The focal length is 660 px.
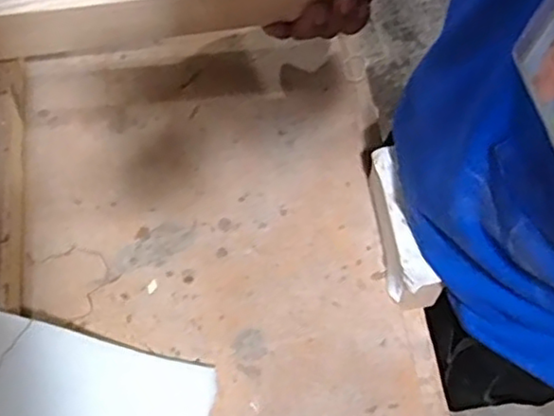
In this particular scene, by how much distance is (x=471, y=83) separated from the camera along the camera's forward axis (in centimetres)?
37.4

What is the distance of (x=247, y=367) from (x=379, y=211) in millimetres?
174

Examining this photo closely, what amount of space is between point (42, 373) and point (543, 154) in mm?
383

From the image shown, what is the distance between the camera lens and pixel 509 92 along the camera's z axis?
32.3 cm

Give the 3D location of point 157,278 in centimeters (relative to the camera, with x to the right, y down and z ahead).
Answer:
(-10.0, 5.9, 55.3)

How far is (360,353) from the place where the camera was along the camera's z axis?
20.44 inches

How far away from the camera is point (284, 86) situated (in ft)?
2.083

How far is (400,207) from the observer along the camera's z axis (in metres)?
0.510

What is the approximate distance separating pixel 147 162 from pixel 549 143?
0.391 meters

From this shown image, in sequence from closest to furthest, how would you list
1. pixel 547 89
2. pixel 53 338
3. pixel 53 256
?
pixel 547 89
pixel 53 338
pixel 53 256

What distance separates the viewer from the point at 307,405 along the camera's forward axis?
0.504 meters

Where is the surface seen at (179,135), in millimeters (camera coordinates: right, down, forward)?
(-91, -67, 617)

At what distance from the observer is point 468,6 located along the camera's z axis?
37.8cm

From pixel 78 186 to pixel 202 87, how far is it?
0.149 meters

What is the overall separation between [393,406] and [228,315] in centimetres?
14.9

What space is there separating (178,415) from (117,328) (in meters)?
0.090

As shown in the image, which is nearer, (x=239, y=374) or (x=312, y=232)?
(x=239, y=374)

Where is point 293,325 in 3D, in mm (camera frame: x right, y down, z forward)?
(13, 96, 532)

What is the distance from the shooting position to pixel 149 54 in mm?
656

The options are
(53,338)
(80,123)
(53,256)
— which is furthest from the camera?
(80,123)

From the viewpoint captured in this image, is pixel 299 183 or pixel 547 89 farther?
pixel 299 183

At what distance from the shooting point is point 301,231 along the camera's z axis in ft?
1.865

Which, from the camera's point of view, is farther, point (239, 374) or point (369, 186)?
point (369, 186)
